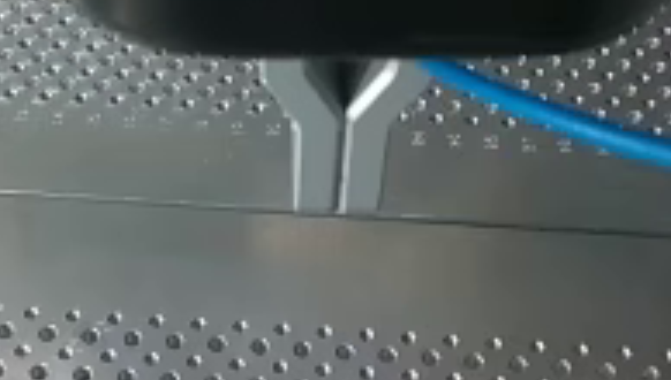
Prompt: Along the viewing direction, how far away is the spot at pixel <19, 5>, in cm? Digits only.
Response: 62.1

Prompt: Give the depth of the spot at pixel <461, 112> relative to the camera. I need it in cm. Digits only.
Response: 59.5

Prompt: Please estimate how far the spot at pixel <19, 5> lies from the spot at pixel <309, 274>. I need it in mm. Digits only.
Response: 256

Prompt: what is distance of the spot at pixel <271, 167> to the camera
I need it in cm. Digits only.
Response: 56.0

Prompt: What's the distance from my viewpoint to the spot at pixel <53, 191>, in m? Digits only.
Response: 0.539

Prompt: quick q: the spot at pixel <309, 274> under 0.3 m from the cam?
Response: no

